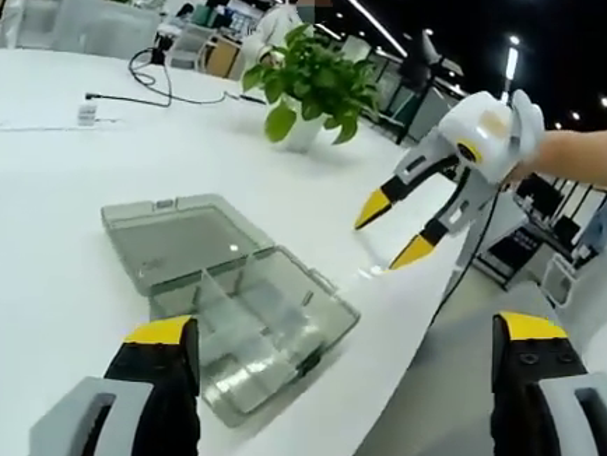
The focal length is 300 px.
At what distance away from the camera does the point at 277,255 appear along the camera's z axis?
0.322m

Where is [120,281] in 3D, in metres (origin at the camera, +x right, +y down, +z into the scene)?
(-0.174, 0.056, 0.239)

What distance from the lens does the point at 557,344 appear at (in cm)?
6.6

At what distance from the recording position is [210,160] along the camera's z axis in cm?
51.6

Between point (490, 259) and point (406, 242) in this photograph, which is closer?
point (406, 242)

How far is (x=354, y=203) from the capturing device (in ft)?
2.137

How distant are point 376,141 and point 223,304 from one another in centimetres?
150.6

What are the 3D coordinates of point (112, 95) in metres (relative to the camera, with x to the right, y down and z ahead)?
(-0.460, -0.284, 0.533)

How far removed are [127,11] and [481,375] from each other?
139.2 cm

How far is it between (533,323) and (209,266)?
0.858 feet

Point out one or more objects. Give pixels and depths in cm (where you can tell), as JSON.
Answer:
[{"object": "potted plant", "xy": [309, 94], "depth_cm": 64.5}, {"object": "box", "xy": [239, 304]}]

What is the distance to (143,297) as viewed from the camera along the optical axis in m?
0.239

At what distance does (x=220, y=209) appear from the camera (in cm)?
36.5

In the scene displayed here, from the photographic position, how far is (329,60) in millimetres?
631

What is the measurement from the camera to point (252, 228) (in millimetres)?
347

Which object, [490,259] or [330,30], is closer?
[490,259]

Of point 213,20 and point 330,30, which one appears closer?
point 213,20

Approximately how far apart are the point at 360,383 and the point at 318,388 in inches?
1.90
